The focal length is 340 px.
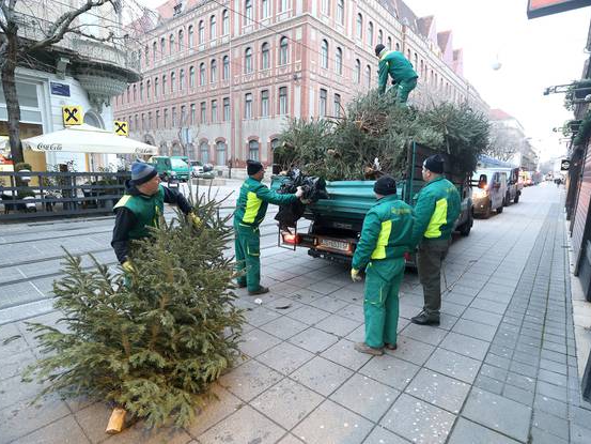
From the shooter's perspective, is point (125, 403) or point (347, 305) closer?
point (125, 403)

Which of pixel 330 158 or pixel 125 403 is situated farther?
pixel 330 158

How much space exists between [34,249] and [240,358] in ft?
19.9

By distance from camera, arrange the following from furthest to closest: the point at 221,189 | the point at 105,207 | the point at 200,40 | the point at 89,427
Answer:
the point at 200,40
the point at 221,189
the point at 105,207
the point at 89,427

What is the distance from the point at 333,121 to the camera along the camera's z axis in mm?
6202

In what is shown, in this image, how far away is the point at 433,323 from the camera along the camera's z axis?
158 inches

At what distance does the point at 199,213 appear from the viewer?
3.33 metres

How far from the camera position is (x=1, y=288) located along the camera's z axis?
4.90m

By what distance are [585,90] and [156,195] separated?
12.0 m

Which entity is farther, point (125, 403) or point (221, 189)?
point (221, 189)

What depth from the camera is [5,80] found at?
1037 cm

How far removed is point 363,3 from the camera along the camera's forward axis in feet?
107

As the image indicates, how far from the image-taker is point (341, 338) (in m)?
3.64

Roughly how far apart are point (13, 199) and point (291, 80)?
24045 mm

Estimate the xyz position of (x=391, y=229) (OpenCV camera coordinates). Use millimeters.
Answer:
(880, 69, 3106)

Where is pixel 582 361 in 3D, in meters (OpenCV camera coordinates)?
(2.78, 1.34, 3.26)

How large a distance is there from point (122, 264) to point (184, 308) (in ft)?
2.63

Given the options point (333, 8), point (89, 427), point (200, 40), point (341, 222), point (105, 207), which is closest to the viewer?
point (89, 427)

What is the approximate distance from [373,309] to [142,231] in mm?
2301

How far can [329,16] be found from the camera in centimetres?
2967

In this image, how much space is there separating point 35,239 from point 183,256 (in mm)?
7169

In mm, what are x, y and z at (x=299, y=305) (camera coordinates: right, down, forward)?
(60, 1110, 4546)

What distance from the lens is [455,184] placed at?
6.94 metres
